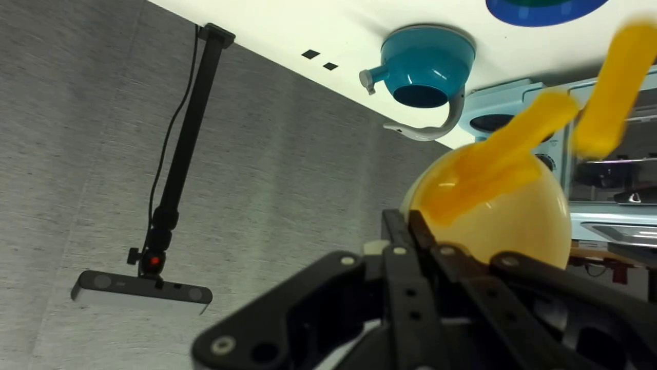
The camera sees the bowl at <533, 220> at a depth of 175 millimeters.
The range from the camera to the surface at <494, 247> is 178 millimeters.
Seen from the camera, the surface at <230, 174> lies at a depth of 941 millimeters.
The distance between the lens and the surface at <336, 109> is 1130 millimeters.
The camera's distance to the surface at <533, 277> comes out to 112 millimeters.
